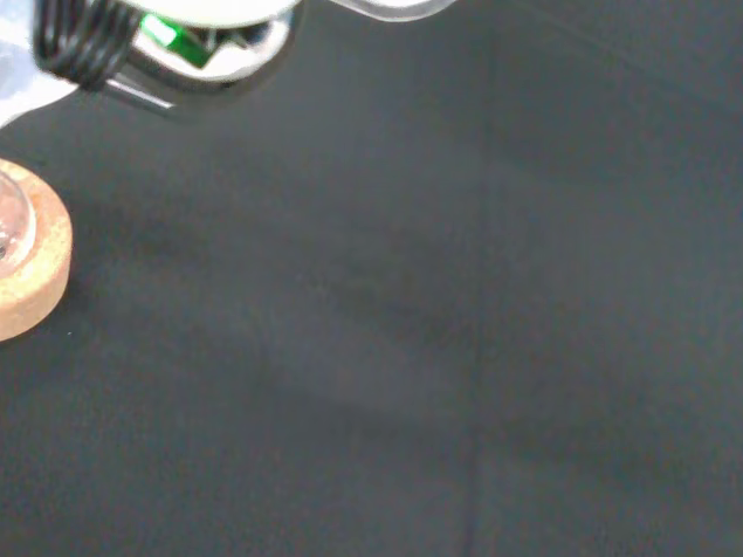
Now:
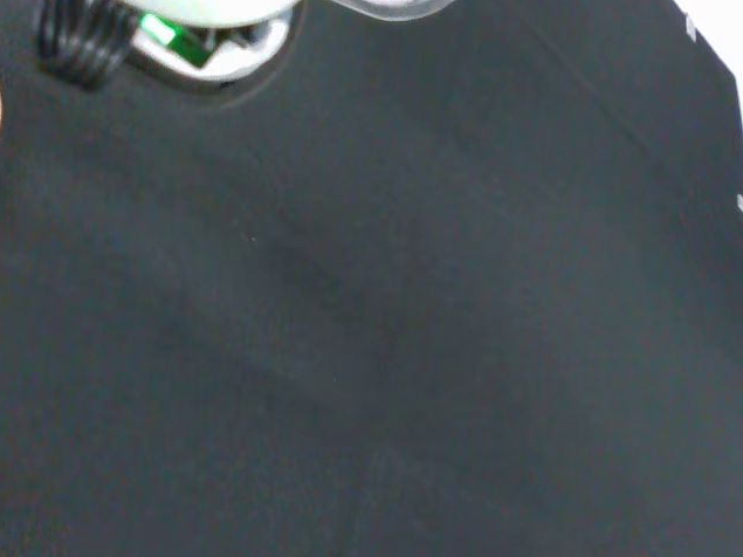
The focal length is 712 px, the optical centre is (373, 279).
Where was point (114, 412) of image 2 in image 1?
[218, 467]
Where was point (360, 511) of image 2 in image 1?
[479, 525]
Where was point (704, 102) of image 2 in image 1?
out of view
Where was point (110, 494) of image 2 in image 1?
[227, 541]
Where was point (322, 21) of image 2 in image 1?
[350, 83]
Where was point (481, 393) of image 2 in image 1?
[589, 390]
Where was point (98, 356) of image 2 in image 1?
[196, 419]
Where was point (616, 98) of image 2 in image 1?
[680, 69]
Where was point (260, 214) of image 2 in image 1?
[322, 266]
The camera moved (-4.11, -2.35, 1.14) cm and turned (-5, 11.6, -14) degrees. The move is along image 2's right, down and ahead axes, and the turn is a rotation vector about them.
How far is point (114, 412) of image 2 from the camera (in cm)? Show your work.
Same point in image 1: (218, 467)
Lens distortion: small
With the camera's turn undone = (218, 467) rotated by (5, -11.6, 14) degrees = (26, 350)
Disparity in x = 26 - 114 = -88 px
Pixels from centre = 26 - 373 = -347 px
Depth = (focal length · move right - pixels from centre · move ahead) / disparity = (712 · (-4.11) - (-347) · 1.14) / (-88) = (-2926.32 - (-395.58)) / (-88) = -2530.74 / (-88) = 28.8 cm
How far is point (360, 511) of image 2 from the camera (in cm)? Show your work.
Same point in image 1: (479, 525)
Lens distortion: small
With the camera's turn undone = (479, 525) rotated by (5, -11.6, 14) degrees = (281, 458)
Disparity in x = 281 - 360 = -79 px
Pixels from centre = 281 - 373 = -92 px
Depth = (focal length · move right - pixels from centre · move ahead) / disparity = (712 · (-4.11) - (-92) · 1.14) / (-79) = (-2926.32 - (-104.88)) / (-79) = -2821.44 / (-79) = 35.7 cm
